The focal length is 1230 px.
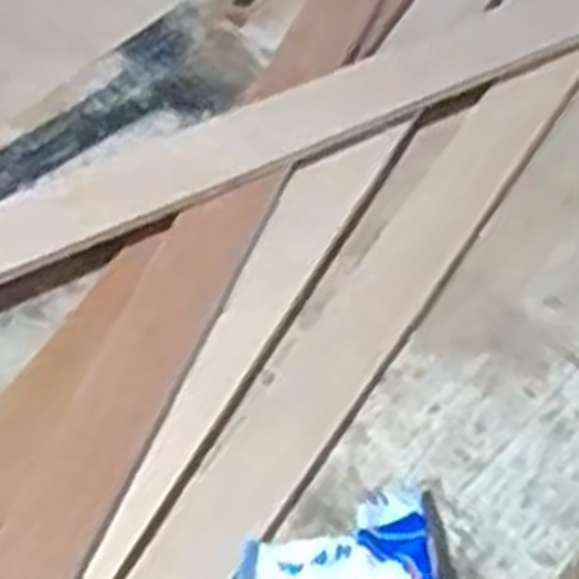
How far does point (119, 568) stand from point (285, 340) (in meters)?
0.184

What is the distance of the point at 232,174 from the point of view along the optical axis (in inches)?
33.68

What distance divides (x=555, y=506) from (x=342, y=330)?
0.173m

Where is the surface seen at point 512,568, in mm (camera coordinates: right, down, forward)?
(130, 163, 727)

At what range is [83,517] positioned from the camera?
2.331ft

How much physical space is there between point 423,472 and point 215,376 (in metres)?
0.141

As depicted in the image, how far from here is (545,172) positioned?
0.902m

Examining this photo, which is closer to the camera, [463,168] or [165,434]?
[165,434]

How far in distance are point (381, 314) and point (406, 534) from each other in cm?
17.7

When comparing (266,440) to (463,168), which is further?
(463,168)

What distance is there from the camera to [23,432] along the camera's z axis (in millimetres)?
737

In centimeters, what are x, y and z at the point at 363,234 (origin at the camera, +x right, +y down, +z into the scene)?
(5.1, -3.8, 84.9)

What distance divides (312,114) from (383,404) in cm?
23.6

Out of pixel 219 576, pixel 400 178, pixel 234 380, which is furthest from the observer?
pixel 400 178

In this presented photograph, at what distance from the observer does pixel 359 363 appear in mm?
794

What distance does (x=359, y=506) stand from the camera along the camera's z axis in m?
0.717

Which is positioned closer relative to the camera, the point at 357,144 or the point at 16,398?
the point at 16,398

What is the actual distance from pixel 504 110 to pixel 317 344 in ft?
0.847

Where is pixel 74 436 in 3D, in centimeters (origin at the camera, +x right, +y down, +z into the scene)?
(-12.9, 8.8, 73.7)

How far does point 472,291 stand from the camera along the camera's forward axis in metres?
0.834

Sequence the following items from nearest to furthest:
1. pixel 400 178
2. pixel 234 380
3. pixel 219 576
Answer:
pixel 219 576 → pixel 234 380 → pixel 400 178

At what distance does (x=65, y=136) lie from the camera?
2.931 ft

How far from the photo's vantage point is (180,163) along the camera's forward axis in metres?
0.850
